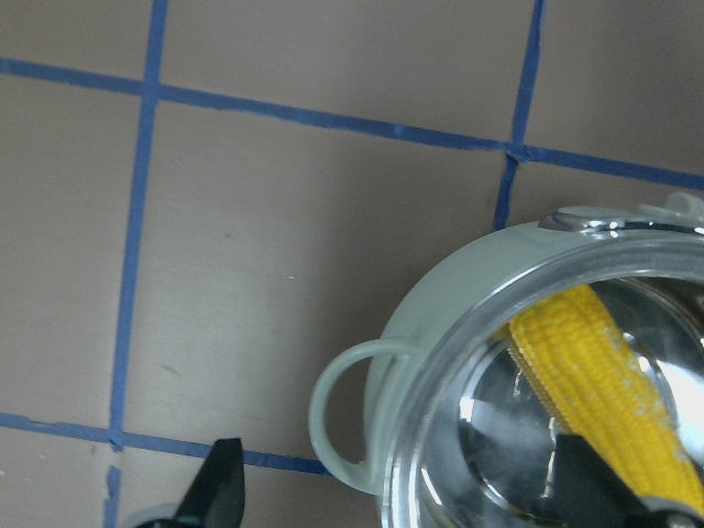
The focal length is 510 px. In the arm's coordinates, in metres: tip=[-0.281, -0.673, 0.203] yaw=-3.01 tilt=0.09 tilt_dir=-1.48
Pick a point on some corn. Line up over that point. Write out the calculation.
Corn: at (575, 358)
Where the gripper would land: (379, 369)
Offset right in the image ≈ 0.112 m
Offset up in the image ≈ 0.000 m
Image right, in the arm's axes = (cos(yaw), sin(yaw)) = (cos(-3.01), sin(-3.01)) = (-0.991, -0.131)
Image up, in the arm's axes = (-sin(yaw), cos(yaw)) = (0.131, -0.991)
Move = offset right · image right + offset up · image up = 0.112 · (-0.991, -0.131) + 0.000 · (0.131, -0.991) = (-0.111, -0.015) m
New position = tip + move = (-0.281, -0.673) + (-0.111, -0.015) = (-0.392, -0.688) m
Distance to move = √((-0.111)² + (-0.015)²) = 0.112 m
Lined up already (within 0.02 m)? 0.112 ≥ 0.02, so no
